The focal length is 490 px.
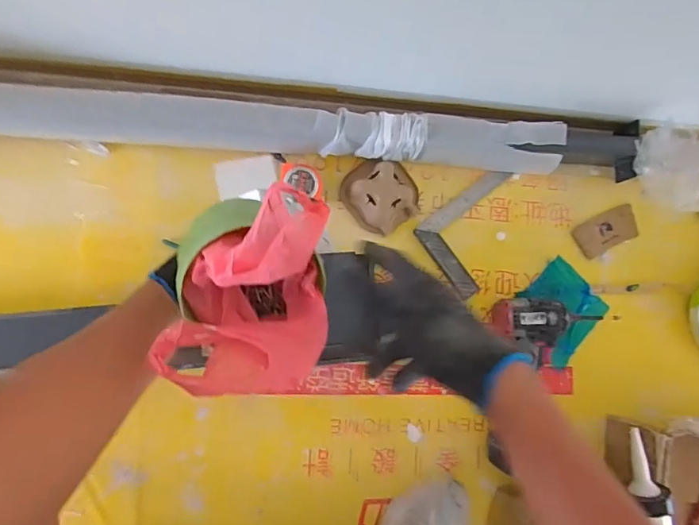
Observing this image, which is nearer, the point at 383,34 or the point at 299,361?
the point at 299,361

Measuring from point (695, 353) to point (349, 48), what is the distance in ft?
3.24

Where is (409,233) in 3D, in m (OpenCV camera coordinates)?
(0.091, -0.043, 0.739)

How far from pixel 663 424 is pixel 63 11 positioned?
125.2cm

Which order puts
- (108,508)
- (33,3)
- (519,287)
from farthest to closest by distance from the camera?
(33,3) → (519,287) → (108,508)

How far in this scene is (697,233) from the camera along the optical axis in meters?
0.78

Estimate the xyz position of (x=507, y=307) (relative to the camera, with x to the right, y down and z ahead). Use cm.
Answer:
(22.9, 6.6, 70.5)

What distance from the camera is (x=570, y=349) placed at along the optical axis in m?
0.75

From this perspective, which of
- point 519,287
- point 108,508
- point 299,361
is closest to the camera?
point 299,361

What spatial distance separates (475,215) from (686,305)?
374 mm

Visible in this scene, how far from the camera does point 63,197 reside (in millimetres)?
664

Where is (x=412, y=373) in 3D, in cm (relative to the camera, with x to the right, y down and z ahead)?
(5.6, 9.7, 43.0)

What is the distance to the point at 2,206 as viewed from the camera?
65.6cm

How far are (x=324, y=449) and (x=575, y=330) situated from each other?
1.361ft

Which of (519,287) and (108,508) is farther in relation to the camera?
(519,287)

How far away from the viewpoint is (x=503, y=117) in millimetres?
713

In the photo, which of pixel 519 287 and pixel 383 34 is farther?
pixel 383 34

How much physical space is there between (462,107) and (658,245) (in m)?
0.39

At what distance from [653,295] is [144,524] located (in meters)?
0.82

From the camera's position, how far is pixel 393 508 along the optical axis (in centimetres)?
69.0

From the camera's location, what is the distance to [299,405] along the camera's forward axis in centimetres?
69.9

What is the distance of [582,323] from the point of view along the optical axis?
0.74 m

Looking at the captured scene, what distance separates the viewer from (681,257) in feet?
2.51
